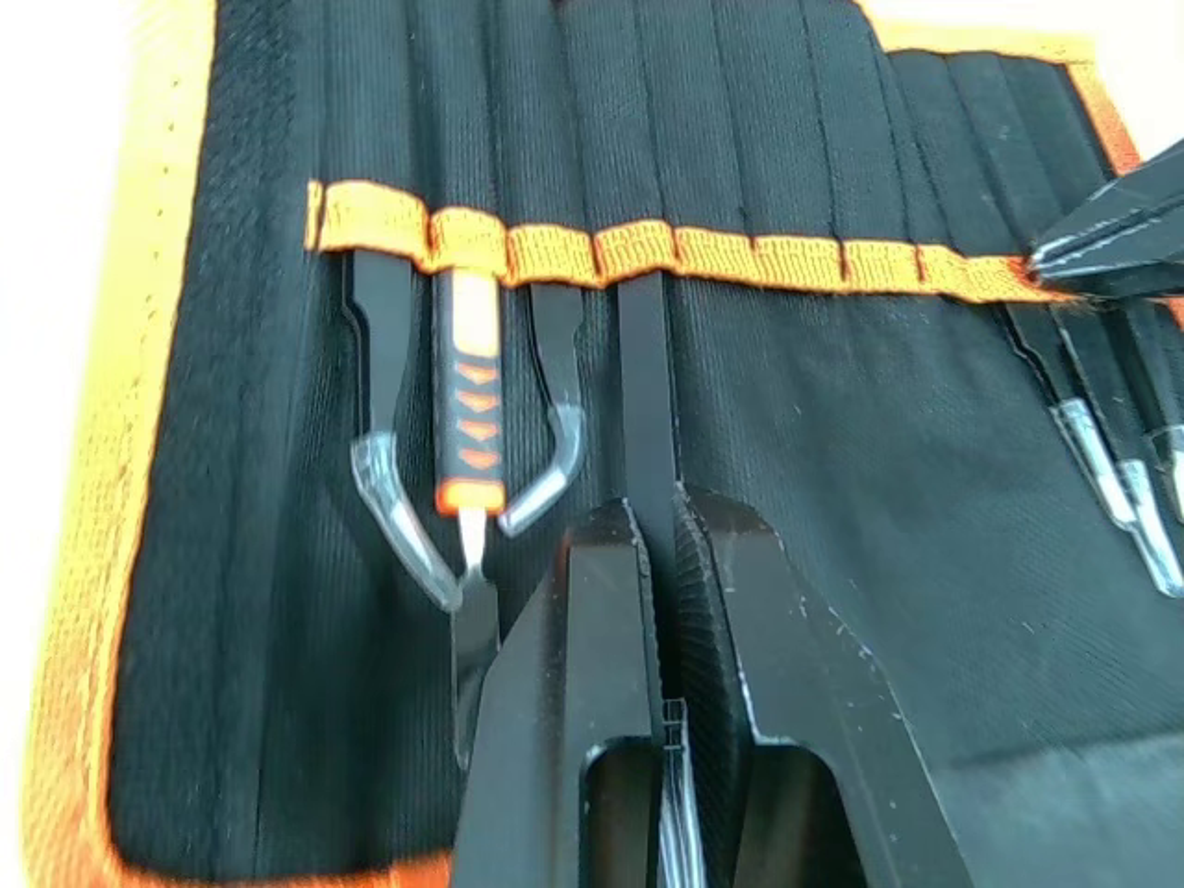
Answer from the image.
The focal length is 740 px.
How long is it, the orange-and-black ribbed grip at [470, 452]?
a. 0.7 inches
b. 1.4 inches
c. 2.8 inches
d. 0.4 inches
b
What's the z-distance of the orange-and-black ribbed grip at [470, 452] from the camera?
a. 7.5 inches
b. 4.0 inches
b
